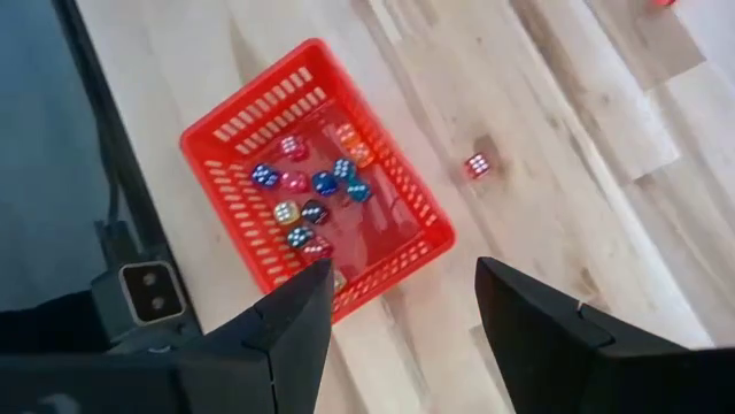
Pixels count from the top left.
Operator: Measured from the gripper's fingertips, which is farther: the basket at (x=388, y=234) or the red die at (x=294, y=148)?
Robot: The red die
Operator: Would shifting the dice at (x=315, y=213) to the right be the way to align it with the stationary gripper? Write 1 for yes and 0 for no.
Robot: 1
Operator: In image coordinates, must the dice move up or down to reach the red die?
Robot: Up
